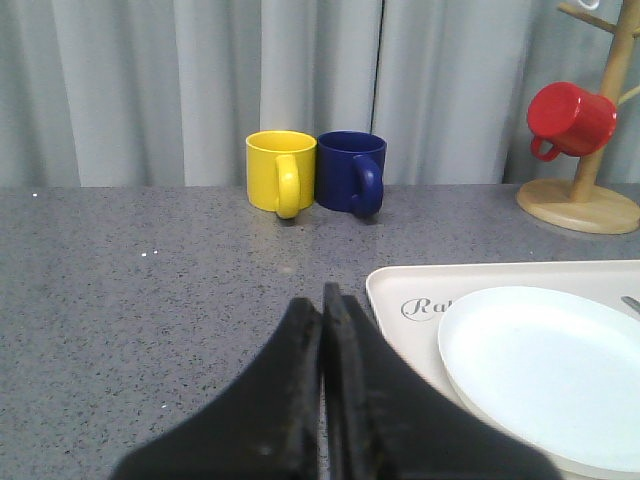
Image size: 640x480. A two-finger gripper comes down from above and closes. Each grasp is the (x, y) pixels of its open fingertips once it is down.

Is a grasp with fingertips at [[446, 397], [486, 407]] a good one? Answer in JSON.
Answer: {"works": false, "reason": "slips"}

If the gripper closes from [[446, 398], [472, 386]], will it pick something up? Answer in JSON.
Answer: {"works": true}

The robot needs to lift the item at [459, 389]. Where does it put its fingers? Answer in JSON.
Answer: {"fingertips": [[455, 413], [482, 397]]}

